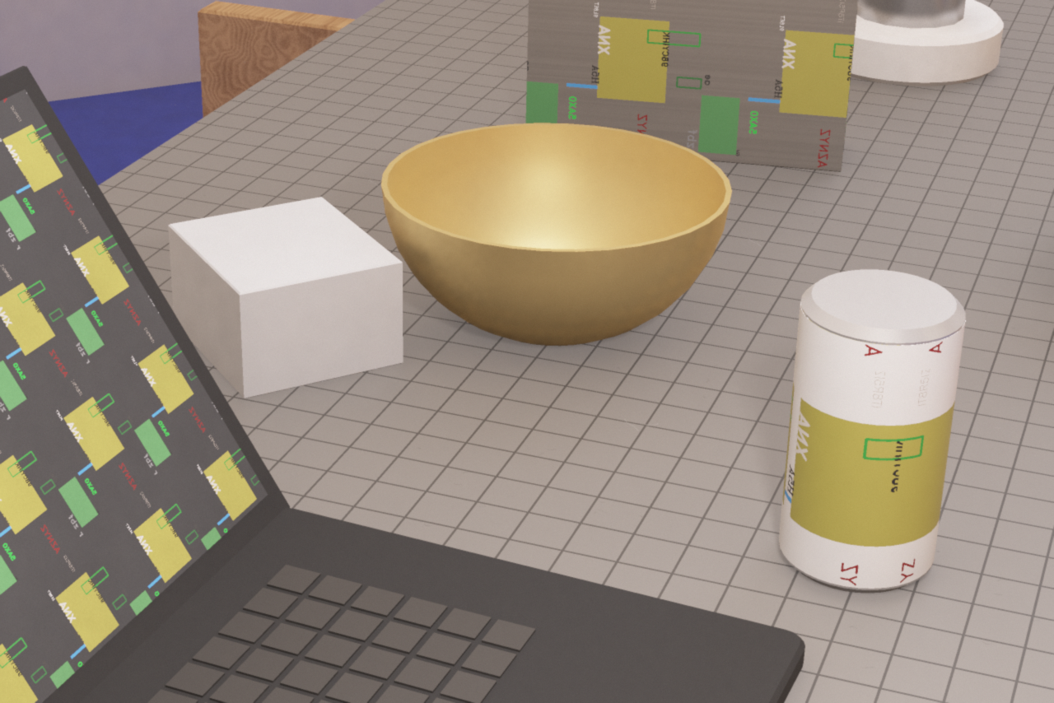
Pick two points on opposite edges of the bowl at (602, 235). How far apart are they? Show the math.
Physical size ≈ 16.5 cm
Edges: (391, 230), (719, 238)
Apparent size = √((719 − 391)² + (238 − 230)²) = 328 px
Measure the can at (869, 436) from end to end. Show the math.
Physical size ≈ 13.4 cm
Edges: (854, 592), (886, 271)
Apparent size = √((886 − 854)² + (592 − 271)²) = 323 px
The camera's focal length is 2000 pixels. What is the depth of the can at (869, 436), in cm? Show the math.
Distance = focal length × physical size ÷ apparent size = 2000 × 13.4 ÷ 323 = 83.0 cm
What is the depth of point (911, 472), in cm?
80.8
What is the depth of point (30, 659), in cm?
72.3
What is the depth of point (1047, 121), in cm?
137.3
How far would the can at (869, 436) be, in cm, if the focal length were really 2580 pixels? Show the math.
Distance = focal length × physical size ÷ apparent size = 2580 × 13.4 ÷ 323 = 107.0 cm
